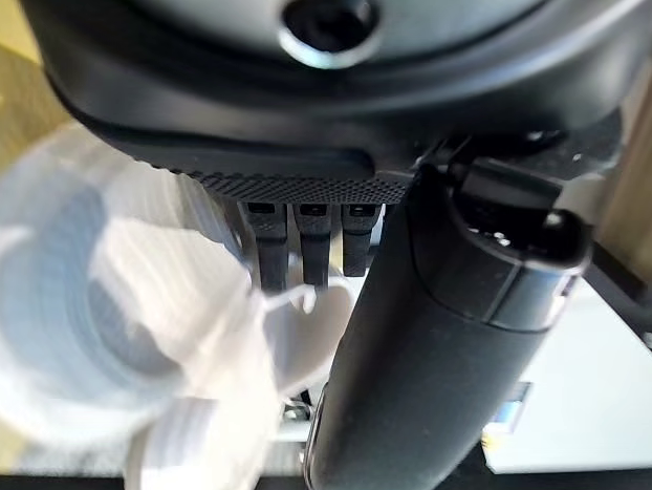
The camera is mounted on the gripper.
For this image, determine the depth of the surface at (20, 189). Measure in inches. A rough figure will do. Roughly 4 inches.
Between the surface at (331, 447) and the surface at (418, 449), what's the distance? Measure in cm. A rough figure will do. Roughly 2 centimeters in a straight line.
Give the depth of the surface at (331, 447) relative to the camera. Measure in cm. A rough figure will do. 8 centimeters, roughly.
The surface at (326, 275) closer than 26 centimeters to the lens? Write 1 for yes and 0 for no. 1
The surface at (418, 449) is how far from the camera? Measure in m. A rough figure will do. The camera is 0.07 meters from the surface at (418, 449).
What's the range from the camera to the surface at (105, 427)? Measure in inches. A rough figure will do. Maybe 4 inches.
